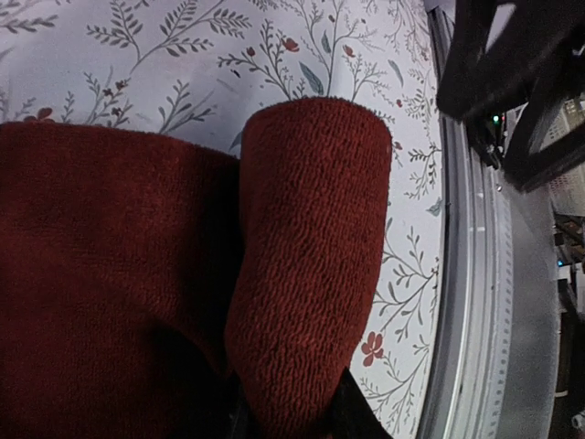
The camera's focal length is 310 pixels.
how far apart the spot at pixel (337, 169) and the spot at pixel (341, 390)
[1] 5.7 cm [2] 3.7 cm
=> 1
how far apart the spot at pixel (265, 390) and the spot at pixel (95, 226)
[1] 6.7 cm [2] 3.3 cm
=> 1
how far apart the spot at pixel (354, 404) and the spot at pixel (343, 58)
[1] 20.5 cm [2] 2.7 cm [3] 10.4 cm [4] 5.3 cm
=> 1
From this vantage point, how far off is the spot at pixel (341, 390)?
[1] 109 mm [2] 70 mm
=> 2
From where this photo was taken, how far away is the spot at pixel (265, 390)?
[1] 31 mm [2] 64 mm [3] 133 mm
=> 2
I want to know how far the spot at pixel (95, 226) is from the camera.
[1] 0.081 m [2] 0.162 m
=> 1
